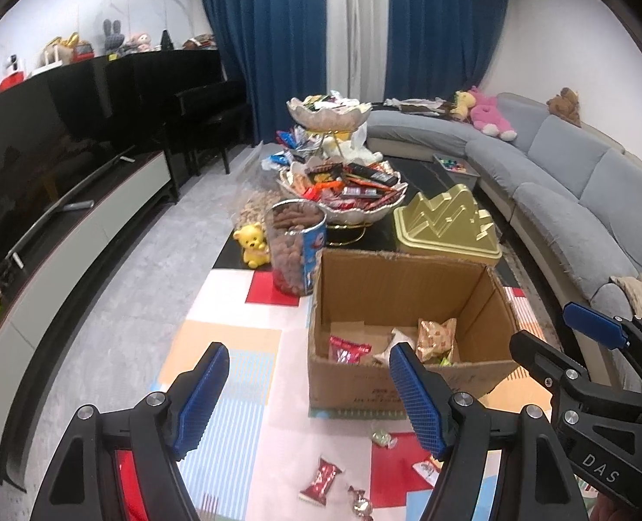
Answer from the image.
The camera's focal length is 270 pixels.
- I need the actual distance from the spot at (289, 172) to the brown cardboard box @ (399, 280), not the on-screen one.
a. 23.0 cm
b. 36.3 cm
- b
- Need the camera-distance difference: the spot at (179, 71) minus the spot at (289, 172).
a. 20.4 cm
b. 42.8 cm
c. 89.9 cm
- c
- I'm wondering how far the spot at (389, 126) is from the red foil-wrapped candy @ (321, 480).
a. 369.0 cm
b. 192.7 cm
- b
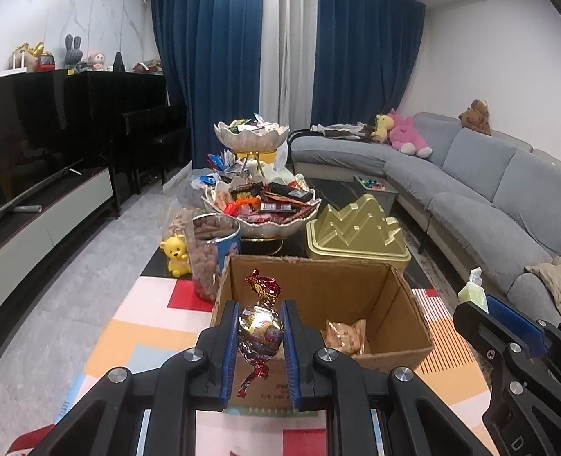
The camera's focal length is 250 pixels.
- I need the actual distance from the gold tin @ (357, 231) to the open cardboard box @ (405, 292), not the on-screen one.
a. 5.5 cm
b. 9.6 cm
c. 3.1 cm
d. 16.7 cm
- d
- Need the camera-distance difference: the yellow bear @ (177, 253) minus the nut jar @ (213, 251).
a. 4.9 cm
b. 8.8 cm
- b
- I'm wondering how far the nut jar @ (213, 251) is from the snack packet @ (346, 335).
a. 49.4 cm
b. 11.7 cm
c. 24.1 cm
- c
